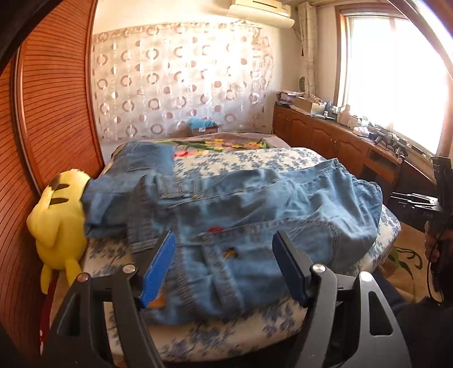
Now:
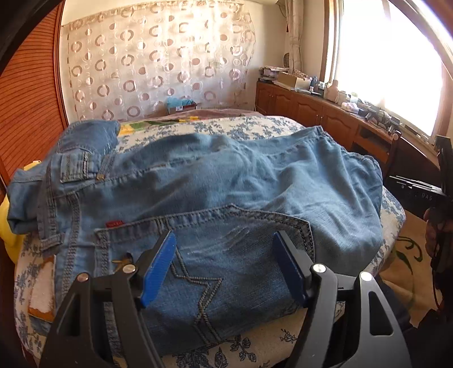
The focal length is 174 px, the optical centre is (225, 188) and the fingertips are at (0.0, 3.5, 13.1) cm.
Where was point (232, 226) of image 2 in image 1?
[292, 228]
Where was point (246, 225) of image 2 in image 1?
[300, 228]
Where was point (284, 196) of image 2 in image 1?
[319, 212]
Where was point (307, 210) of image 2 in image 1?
[331, 220]
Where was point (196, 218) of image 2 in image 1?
[271, 225]
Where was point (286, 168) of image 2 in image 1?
[315, 194]
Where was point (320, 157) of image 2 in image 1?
[336, 185]
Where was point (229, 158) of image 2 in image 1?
[282, 187]
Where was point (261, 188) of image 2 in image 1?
[302, 208]
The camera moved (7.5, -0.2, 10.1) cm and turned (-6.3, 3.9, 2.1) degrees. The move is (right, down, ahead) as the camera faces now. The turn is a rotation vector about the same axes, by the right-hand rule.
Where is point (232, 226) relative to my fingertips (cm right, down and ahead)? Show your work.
Same point in image 1: (292, 228)
Lens distortion: too large to triangulate
Depth: about 13.9 cm
Right of the camera = (x - centre x) * depth / focal length = (232 - 225) * 13.9 / 174 = 0.6 cm
Down from the camera = (y - centre y) * depth / focal length = (226 - 188) * 13.9 / 174 = 3.0 cm
Offset = (right, down, depth) - fingertips = (0.6, 3.0, 13.9) - (0.0, 3.5, 13.1) = (0.6, -0.5, 0.8) cm
Would closing now pinch that exact spot? maybe
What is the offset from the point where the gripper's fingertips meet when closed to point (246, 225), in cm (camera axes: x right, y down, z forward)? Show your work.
Same point in image 1: (300, 228)
Lens distortion: too large to triangulate
Depth: about 13.7 cm
Right of the camera = (x - centre x) * depth / focal length = (246 - 225) * 13.7 / 174 = 1.7 cm
Down from the camera = (y - centre y) * depth / focal length = (225 - 188) * 13.7 / 174 = 2.9 cm
Offset = (right, down, depth) - fingertips = (1.7, 2.9, 13.7) - (0.0, 3.5, 13.1) = (1.7, -0.6, 0.6) cm
Would closing now pinch that exact spot? maybe
